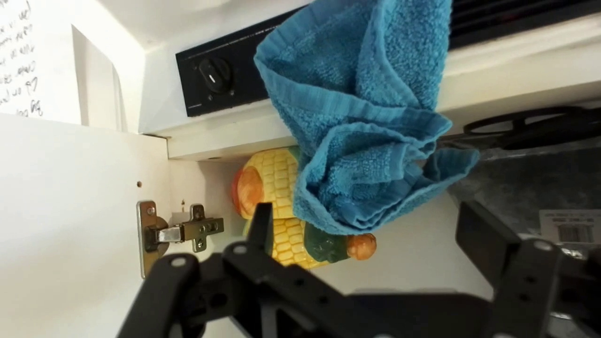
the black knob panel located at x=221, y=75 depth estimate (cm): 25.4
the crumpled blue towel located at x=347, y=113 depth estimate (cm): 20.4
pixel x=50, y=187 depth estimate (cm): 23.0
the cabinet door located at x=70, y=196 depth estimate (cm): 24.3
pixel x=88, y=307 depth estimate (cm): 24.6
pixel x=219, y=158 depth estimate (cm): 37.1
